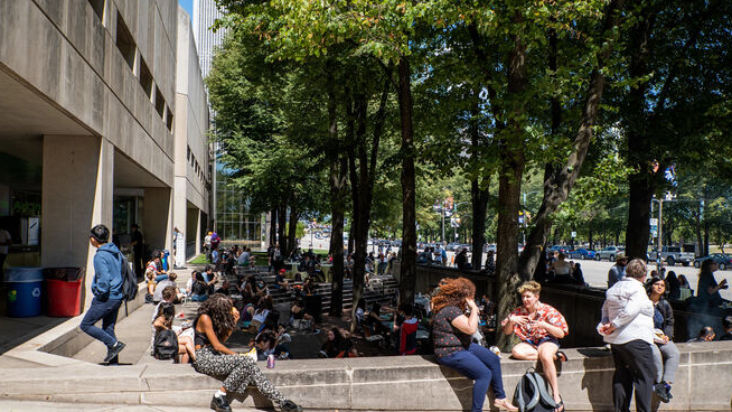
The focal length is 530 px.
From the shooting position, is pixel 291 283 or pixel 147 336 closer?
pixel 147 336

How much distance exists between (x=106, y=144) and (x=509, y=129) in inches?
300

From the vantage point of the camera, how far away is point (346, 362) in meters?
5.76

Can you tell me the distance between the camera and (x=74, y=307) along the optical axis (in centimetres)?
903

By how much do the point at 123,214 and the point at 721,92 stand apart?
99.6 feet

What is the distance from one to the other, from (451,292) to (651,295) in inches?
104

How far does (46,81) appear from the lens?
705 centimetres

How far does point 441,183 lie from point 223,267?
3591cm

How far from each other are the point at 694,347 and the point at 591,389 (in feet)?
5.32

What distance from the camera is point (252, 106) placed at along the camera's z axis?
33.1 metres

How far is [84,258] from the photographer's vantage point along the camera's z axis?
9.85 meters

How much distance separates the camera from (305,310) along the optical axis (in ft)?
47.2

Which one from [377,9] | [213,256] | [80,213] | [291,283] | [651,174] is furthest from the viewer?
[213,256]

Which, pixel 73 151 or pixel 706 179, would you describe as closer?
pixel 73 151

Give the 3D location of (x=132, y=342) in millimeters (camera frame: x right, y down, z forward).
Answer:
(-4356, 2542, 9840)

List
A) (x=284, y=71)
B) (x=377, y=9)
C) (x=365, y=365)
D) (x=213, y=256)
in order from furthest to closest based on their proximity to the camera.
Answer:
(x=213, y=256)
(x=284, y=71)
(x=377, y=9)
(x=365, y=365)

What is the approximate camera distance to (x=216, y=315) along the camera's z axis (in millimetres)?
5285

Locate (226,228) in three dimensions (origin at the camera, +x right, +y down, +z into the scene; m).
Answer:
(-14.01, 2.33, 53.21)

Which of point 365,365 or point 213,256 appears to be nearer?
point 365,365

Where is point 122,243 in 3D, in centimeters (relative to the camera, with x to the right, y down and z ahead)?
(-948, 147, 2063)

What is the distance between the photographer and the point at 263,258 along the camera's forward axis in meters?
38.9

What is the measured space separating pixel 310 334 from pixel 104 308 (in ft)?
23.6

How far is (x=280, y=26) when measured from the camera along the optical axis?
9411 mm
